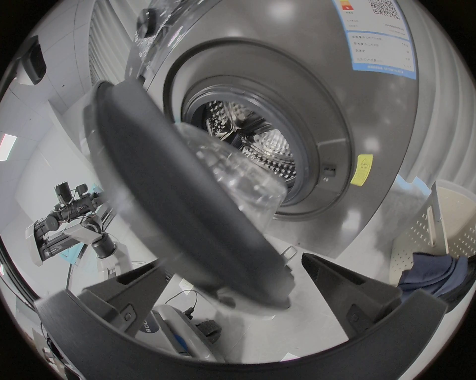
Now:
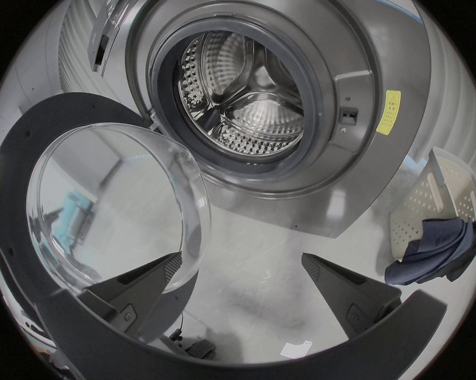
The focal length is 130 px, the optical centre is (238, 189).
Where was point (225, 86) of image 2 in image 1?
[247, 114]
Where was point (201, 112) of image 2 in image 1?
[227, 134]
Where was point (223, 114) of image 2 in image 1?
[244, 137]
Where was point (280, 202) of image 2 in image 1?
[285, 222]
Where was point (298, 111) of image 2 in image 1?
hidden
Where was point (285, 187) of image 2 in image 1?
[288, 211]
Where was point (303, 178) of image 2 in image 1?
[300, 207]
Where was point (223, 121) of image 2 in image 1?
[244, 143]
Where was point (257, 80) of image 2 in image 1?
hidden
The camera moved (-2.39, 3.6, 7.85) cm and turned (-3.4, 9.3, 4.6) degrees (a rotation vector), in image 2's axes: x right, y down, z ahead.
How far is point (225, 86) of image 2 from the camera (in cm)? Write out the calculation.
Match in image 1: (247, 114)
Lens distortion: too large to triangulate
Depth by eye ~ 41.6 cm
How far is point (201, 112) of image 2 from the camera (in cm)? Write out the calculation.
Match in image 1: (227, 134)
Lens distortion: too large to triangulate
Depth by eye ~ 45.4 cm
